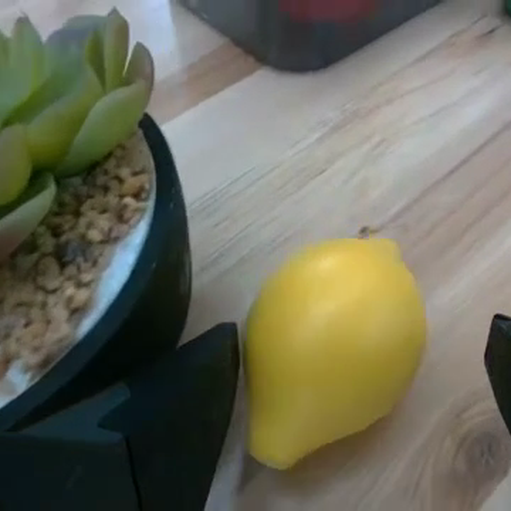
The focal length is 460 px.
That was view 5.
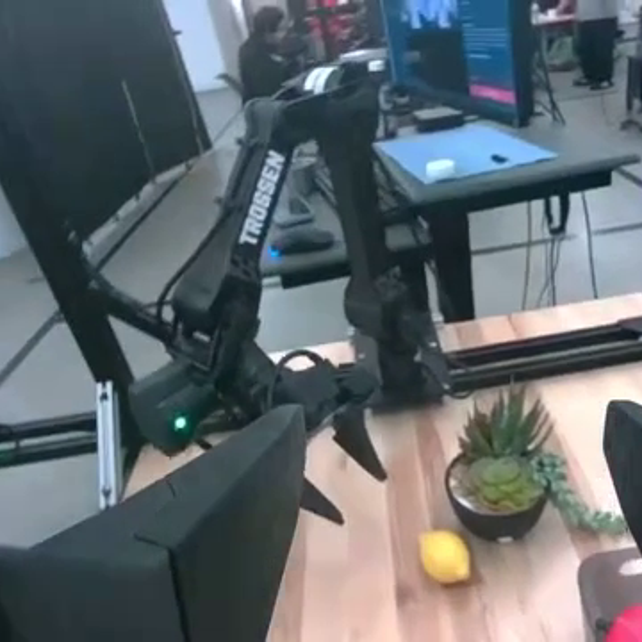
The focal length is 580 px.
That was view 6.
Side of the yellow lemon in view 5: right.
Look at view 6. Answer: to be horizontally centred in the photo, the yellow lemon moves left.
